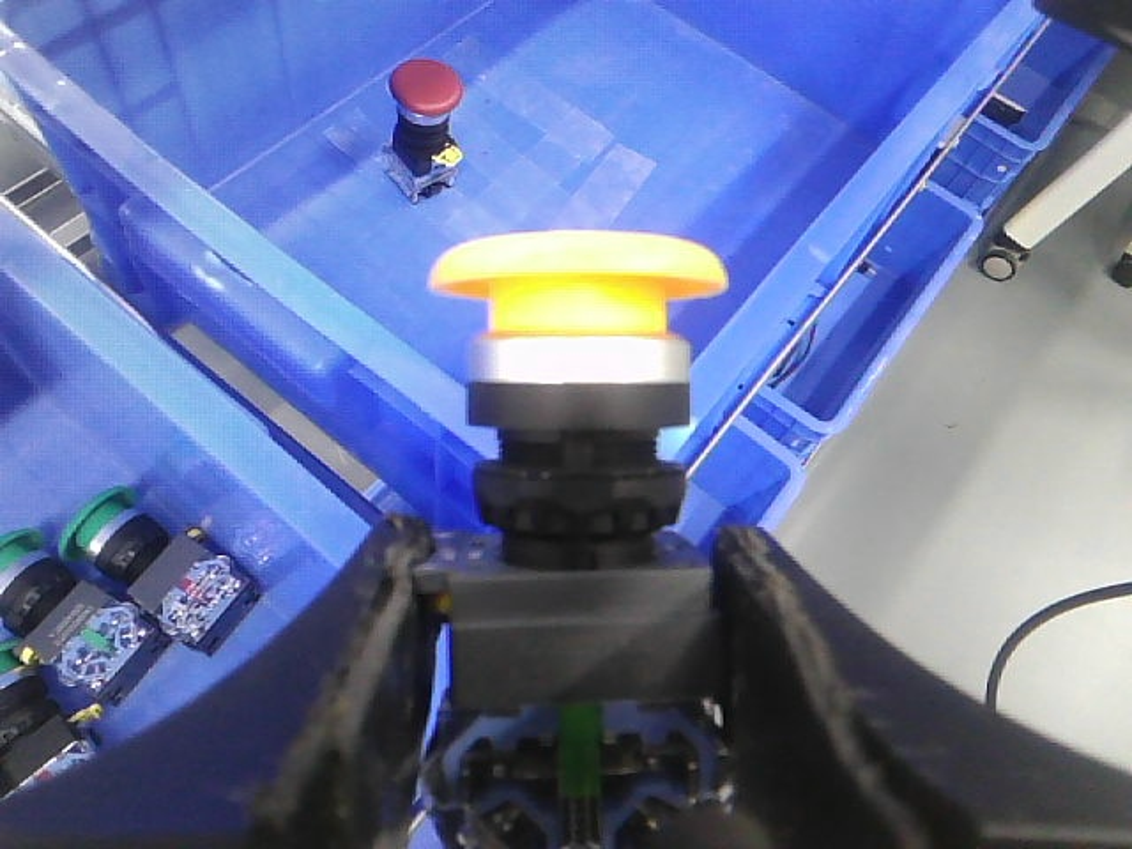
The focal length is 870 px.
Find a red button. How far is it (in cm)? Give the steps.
Location: (427, 87)
Edge pixels: (390, 87), (462, 87)
Size in the image = 462 − 390 = 72 px
True size ≈ 3.8 cm
Depth = focal length × true size ÷ size in the image = 870 × 3.8 ÷ 72 = 45.9 cm
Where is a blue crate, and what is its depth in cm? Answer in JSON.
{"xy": [752, 128], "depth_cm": 59.2}
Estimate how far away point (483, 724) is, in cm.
8.9
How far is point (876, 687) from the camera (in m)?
0.065
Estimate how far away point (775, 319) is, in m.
0.310
